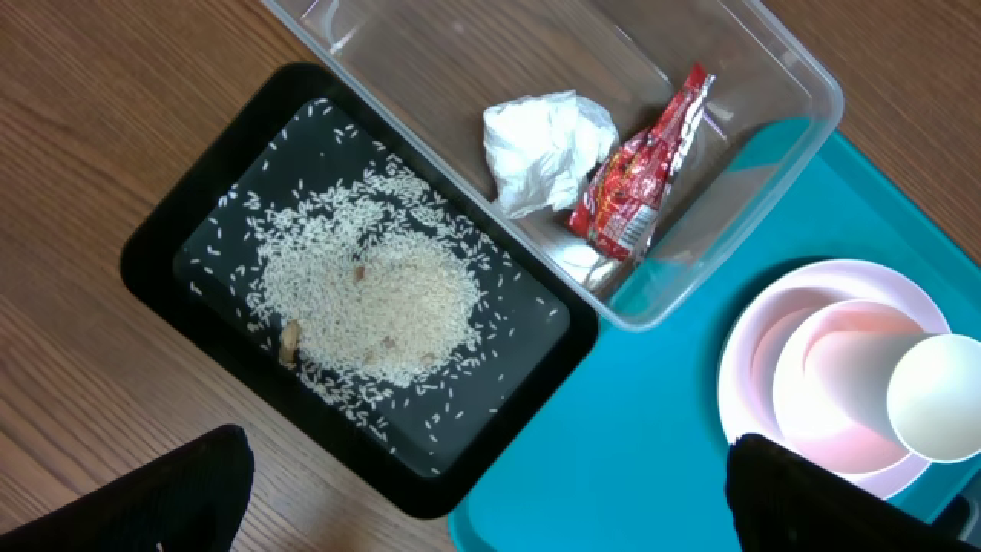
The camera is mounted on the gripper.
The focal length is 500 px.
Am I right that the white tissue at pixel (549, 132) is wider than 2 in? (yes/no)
yes

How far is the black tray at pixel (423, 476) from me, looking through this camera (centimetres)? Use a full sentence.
The black tray at pixel (423, 476) is at a depth of 36.5 cm.

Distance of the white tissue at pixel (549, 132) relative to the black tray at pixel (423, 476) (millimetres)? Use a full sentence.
The estimated distance from the white tissue at pixel (549, 132) to the black tray at pixel (423, 476) is 257 mm.

